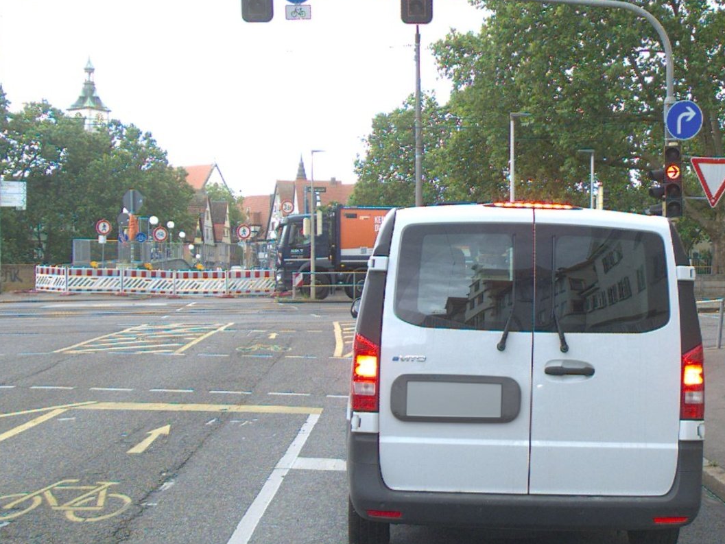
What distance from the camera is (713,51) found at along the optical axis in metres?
50.8

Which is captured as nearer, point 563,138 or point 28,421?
point 28,421

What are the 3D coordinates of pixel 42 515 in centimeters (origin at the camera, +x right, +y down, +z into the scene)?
(-201, 147, 722)

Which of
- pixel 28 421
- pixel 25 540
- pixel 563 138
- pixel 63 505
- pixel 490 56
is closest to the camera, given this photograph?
pixel 25 540

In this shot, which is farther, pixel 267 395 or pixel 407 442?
pixel 267 395

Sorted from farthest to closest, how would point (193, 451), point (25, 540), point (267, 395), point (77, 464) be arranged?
point (267, 395), point (193, 451), point (77, 464), point (25, 540)

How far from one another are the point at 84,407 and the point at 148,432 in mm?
1968

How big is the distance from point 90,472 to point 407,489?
3.94 metres

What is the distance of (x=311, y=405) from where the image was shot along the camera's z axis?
40.7 feet

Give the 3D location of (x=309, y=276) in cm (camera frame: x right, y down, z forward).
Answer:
(-182, 17, 3896)

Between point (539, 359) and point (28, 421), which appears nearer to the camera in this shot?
point (539, 359)

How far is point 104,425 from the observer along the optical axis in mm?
10845

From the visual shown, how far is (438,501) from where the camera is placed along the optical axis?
17.5 ft

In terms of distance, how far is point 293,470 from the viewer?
8.63m

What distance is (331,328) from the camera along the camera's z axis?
81.7ft

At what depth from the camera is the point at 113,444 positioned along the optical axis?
389 inches

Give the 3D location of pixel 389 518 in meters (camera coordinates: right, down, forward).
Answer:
(0.13, 1.12, 5.27)

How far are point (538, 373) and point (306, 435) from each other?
5321 millimetres

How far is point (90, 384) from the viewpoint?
14.0 m

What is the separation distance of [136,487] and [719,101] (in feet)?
127

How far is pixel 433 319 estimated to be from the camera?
5.40 m

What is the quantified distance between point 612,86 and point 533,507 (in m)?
46.2

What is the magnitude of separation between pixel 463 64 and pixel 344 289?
404 inches
